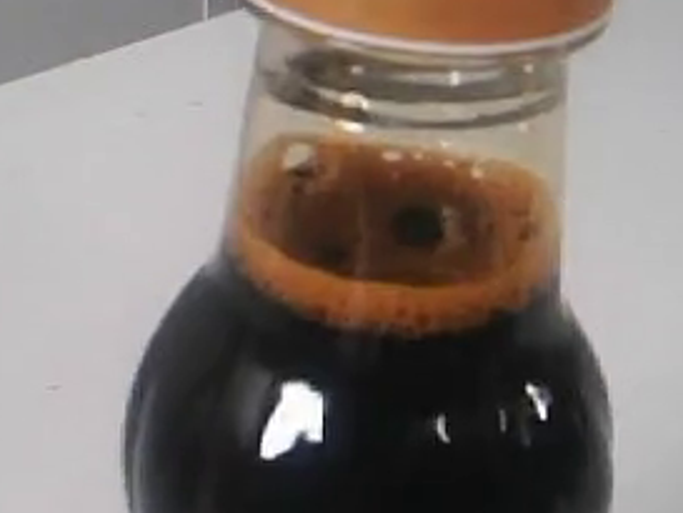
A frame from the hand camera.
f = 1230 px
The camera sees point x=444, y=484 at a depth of 137 millimeters.
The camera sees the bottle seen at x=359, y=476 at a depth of 136 millimeters.
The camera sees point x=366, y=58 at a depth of 125 millimeters.
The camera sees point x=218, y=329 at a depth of 144 millimeters.
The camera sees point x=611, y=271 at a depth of 478 millimeters.
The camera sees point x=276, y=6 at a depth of 127 millimeters.
